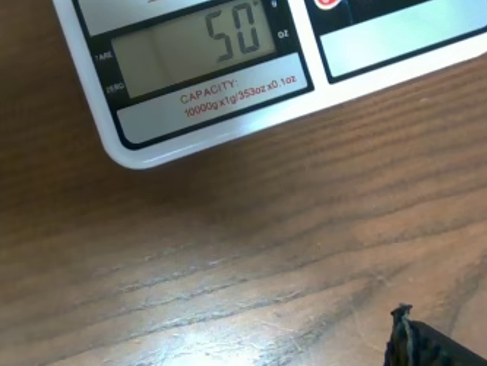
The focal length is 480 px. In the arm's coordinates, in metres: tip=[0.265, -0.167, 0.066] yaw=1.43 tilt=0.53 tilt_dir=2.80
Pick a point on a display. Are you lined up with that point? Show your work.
Display: at (220, 37)
Spot straight below the gripper: (162, 289)
Offset right in the picture ≈ 0.017 m
Offset up in the picture ≈ 0.084 m
Picture right, in the arm's axes = (cos(yaw), sin(yaw)) = (cos(1.43), sin(1.43)) = (0.140, 0.990)
Picture up, in the arm's axes = (-sin(yaw), cos(yaw)) = (-0.990, 0.140)
Move = offset right × picture right + offset up × picture up = 0.017 × (0.140, 0.990) + 0.084 × (-0.990, 0.140) = (-0.081, 0.029) m
Goal = tip + move = (0.265, -0.167) + (-0.081, 0.029) = (0.184, -0.138) m
Distance to move = √((-0.081)² + 0.029²) = 0.086 m
Lined up (within 0.02 m)? 0.086 ≥ 0.02, so no
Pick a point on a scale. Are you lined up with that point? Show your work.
Scale: at (242, 19)
Spot straight below the gripper: (162, 289)
Offset right in the picture ≈ 0.024 m
Offset up in the picture ≈ 0.090 m
Picture right, in the arm's axes = (cos(yaw), sin(yaw)) = (cos(1.43), sin(1.43)) = (0.140, 0.990)
Picture up, in the arm's axes = (-sin(yaw), cos(yaw)) = (-0.990, 0.140)
Move = offset right × picture right + offset up × picture up = 0.024 × (0.140, 0.990) + 0.090 × (-0.990, 0.140) = (-0.086, 0.036) m
Goal = tip + move = (0.265, -0.167) + (-0.086, 0.036) = (0.179, -0.131) m
Distance to move = √((-0.086)² + 0.036²) = 0.093 m
Lined up (within 0.02 m)? 0.093 ≥ 0.02, so no
